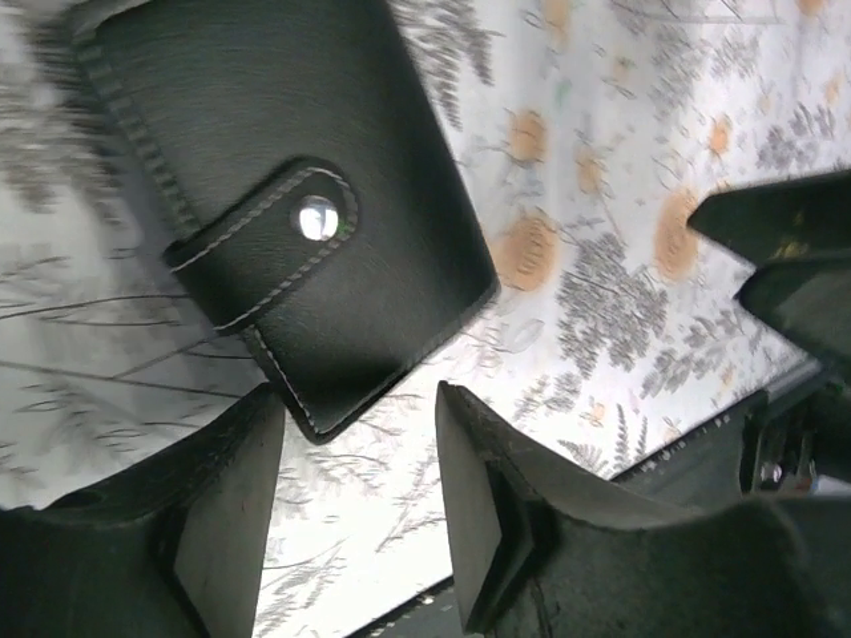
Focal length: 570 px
Operator: Find the left/right offset of the card holder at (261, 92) relative to the tips of the gripper.
1: right by 2.0 cm
2: left by 2.0 cm
Robot: 2
Operator: Project the fingertip-to-card holder vector onto the approach axis: how long is it?
1: 2.8 cm
2: 0.5 cm
3: 0.9 cm
4: 1.6 cm
Robot: 1
